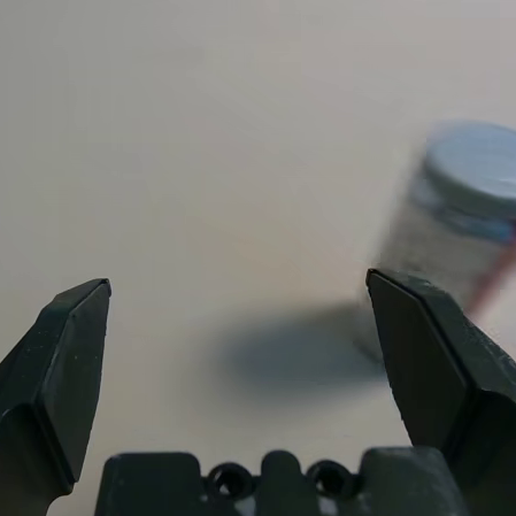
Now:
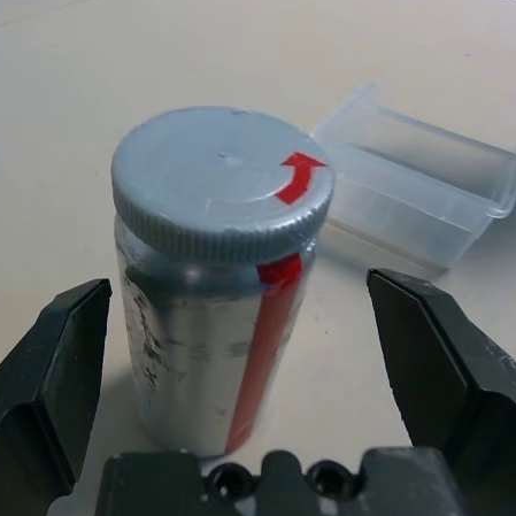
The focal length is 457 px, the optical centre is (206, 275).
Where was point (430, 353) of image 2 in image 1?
on the gripper
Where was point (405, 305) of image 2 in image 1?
on the gripper
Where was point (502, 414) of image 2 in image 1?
on the gripper
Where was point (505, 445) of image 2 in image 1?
on the gripper
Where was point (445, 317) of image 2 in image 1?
on the gripper
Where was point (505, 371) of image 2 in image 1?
on the gripper
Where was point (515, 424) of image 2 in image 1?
on the gripper
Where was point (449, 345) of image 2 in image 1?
on the gripper
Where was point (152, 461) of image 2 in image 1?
on the gripper
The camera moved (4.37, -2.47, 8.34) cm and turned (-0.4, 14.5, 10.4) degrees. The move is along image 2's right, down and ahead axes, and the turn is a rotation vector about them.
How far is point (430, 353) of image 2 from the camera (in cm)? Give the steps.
Match in image 1: it moves with the camera, so can't triangulate
Depth by eye: about 8.9 cm
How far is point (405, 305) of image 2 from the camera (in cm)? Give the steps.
Match in image 1: it moves with the camera, so can't triangulate
Depth by eye: about 10.0 cm
